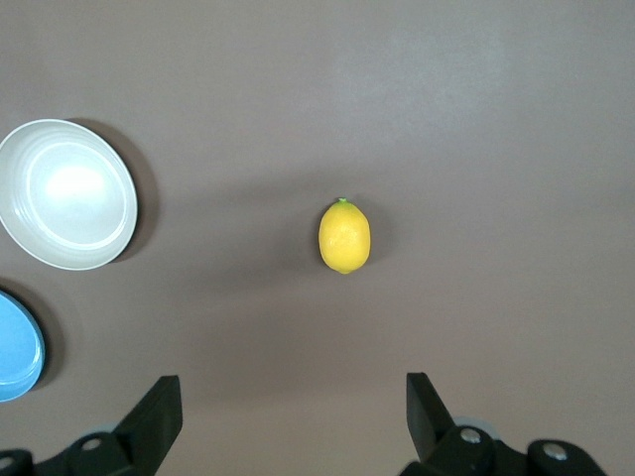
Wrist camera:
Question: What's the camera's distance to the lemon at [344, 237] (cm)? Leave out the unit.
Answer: 43.9

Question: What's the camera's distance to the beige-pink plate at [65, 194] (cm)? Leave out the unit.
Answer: 51.0

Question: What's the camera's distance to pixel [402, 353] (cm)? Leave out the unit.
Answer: 53.8

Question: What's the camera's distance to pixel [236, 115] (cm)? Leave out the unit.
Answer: 47.1

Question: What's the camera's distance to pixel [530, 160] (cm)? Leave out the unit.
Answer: 45.6

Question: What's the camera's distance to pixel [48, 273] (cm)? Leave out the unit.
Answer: 55.2

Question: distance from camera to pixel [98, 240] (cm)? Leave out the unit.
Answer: 52.2

